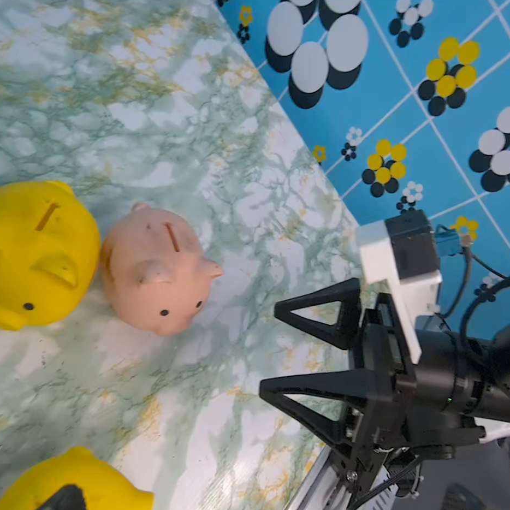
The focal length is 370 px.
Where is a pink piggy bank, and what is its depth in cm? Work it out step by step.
Pixel: (160, 276)
Endpoints: (104, 240), (206, 301)
Size in the image = √((206 − 104)² + (301 − 240)²) = 119 px
Real size ≈ 10.7 cm
Depth = focal length × real size / size in the image = 370 × 10.7 / 119 = 33.3 cm
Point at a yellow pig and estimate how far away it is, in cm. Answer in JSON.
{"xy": [25, 248], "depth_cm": 26.9}
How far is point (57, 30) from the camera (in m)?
0.465
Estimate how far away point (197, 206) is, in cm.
50.1
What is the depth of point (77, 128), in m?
0.436
